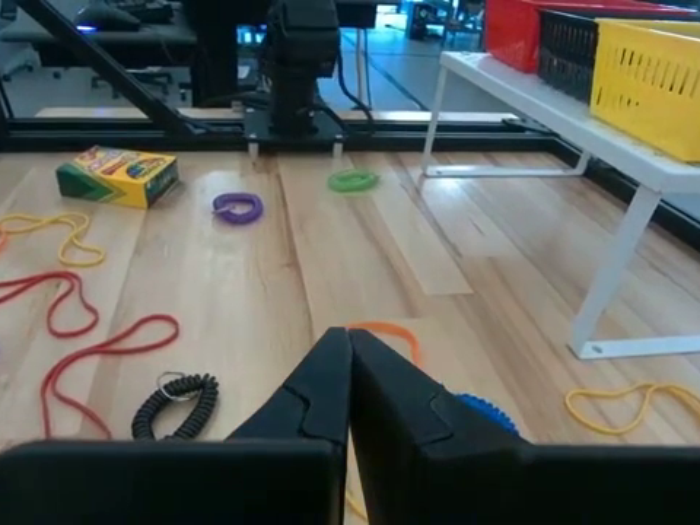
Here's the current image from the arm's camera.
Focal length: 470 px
If the camera pans left, will the black coil at (194, 384) drift toward the middle of the frame?
yes

If the image is split into two equal columns numbered 0 and 1 from the right, which holds the yellow-and-green crayon box at (124, 177), column 1 or column 0?
column 1

